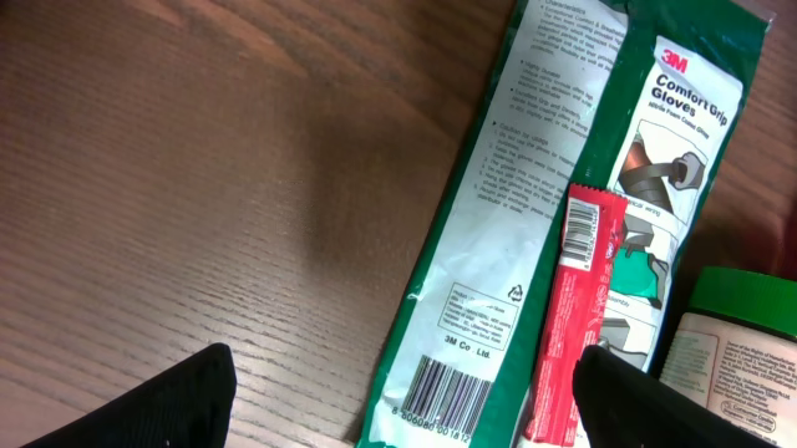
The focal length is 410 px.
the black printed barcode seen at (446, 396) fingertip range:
109 mm
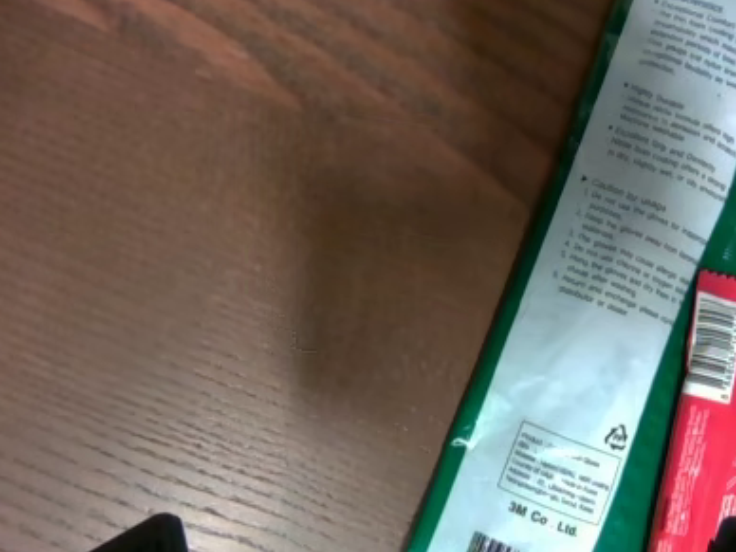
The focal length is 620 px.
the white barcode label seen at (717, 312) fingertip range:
139 mm
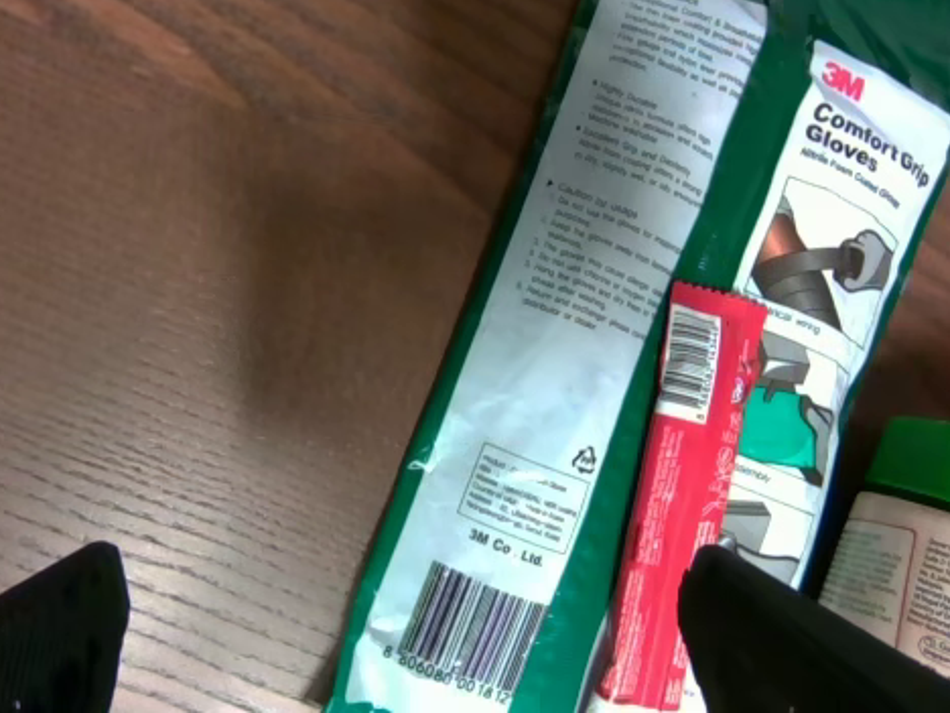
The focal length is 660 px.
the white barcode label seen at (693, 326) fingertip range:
139 mm
